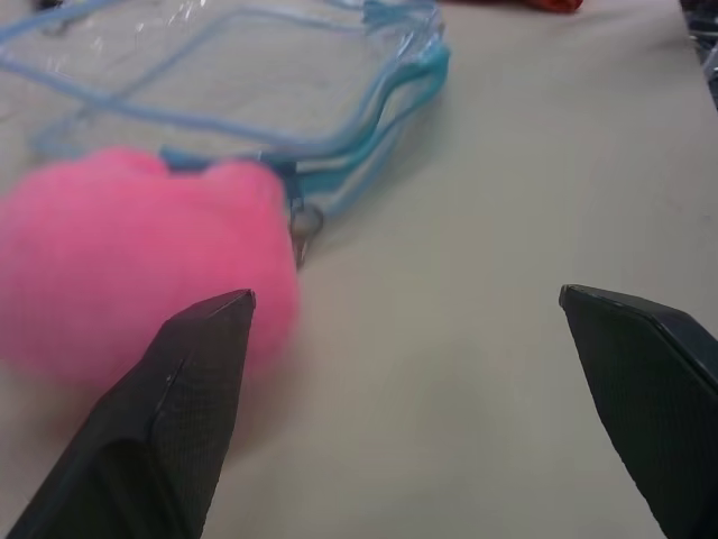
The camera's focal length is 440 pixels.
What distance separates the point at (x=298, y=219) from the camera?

18.3 cm.

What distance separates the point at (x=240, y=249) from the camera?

11.5 cm.

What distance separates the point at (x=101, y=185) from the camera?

11.4 cm.

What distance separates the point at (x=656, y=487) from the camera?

6.9 cm.

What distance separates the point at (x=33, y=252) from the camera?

10.1 cm.

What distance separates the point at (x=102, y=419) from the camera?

5.6 cm.

